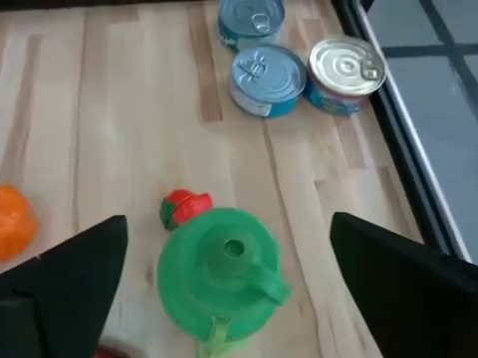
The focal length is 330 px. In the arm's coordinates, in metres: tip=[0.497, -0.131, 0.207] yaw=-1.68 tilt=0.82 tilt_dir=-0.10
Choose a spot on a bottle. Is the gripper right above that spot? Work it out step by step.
Bottle: at (221, 263)
Where the gripper would land: (234, 247)
Error right in the picture ≈ -0.005 m
Error up in the picture ≈ -0.006 m
Picture right, in the arm's axes = (cos(yaw), sin(yaw)) = (cos(-1.68), sin(-1.68)) = (-0.109, -0.994)
Picture up, in the arm's axes = (-sin(yaw), cos(yaw)) = (0.994, -0.109)
Move = error right × picture right + error up × picture up = -0.005 × (-0.109, -0.994) + (-0.006) × (0.994, -0.109) = (-0.005, 0.006) m
Goal = tip + move = (0.497, -0.131) + (-0.005, 0.006) = (0.492, -0.125) m
Length of the move = √((-0.005)² + 0.006²) = 0.008 m
Lined up (within 0.02 m)? 0.008 < 0.02, so yes
